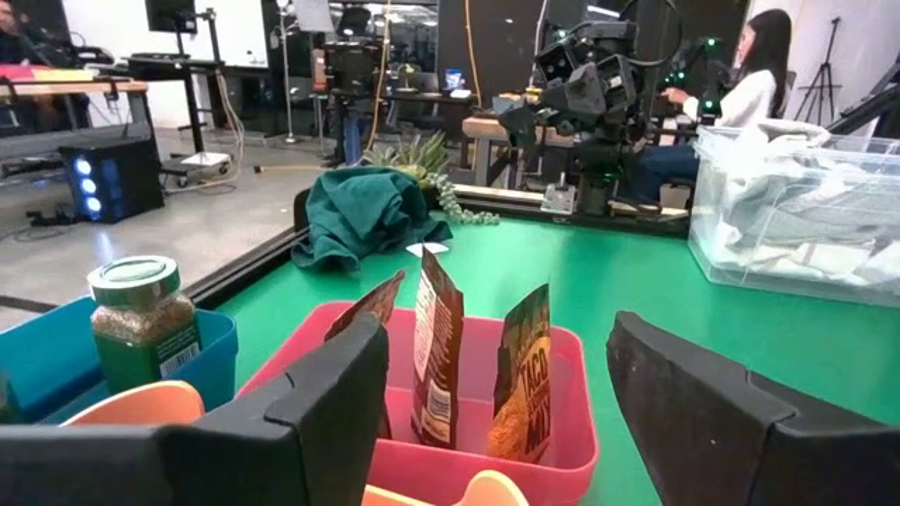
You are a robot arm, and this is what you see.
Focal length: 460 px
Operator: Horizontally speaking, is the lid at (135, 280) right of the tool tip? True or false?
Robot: False.
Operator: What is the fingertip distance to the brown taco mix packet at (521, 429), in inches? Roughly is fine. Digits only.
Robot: 6
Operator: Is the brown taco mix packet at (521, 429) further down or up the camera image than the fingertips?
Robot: Down.
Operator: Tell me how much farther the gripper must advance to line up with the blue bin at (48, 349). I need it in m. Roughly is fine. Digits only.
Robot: 0.16
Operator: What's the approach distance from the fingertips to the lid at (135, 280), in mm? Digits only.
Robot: 141
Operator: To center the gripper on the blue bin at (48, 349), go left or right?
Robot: left
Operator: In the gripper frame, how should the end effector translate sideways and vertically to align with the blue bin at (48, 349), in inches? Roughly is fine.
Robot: left 11 / down 4
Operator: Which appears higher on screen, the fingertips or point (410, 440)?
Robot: The fingertips.
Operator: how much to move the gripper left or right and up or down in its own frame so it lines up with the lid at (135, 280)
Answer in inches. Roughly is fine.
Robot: left 8 / down 2
